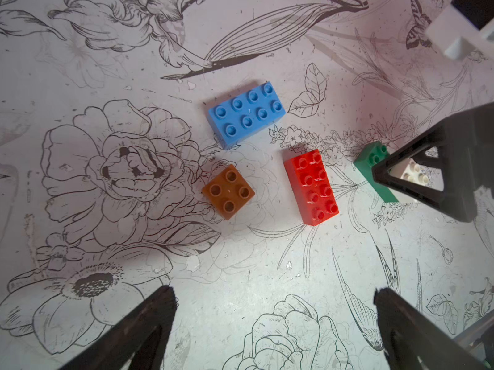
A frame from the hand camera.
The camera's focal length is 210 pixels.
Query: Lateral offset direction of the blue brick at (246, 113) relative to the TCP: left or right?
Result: Left, that's it.
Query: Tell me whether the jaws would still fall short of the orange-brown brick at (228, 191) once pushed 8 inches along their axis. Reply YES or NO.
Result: NO.
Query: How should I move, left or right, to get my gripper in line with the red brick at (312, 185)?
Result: Right for the red brick at (312, 185).
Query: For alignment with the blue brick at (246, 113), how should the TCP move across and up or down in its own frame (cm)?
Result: The gripper should go 2.7 centimeters left and 5.6 centimeters up.
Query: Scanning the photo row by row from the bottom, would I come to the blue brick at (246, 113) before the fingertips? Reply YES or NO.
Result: NO.
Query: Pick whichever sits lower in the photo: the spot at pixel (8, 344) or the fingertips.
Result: The spot at pixel (8, 344) is lower in the photo.
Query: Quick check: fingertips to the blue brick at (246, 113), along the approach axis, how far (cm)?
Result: Close to 12.5 centimeters.
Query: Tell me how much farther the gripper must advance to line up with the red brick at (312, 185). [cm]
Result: Around 11.4 centimeters forward.
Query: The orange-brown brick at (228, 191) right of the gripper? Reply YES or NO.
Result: NO.
